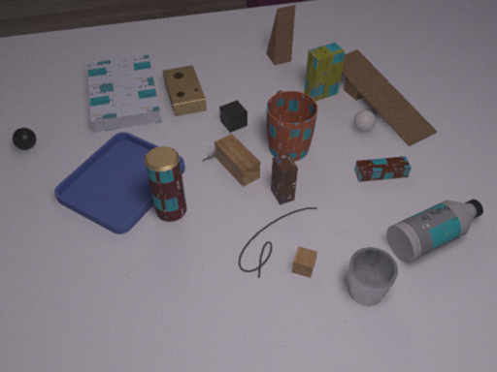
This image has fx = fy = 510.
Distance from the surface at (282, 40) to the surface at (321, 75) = 150 mm
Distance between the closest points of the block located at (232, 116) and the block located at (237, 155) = 48 mm
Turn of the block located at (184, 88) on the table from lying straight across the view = 73°
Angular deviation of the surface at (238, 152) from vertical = 90°
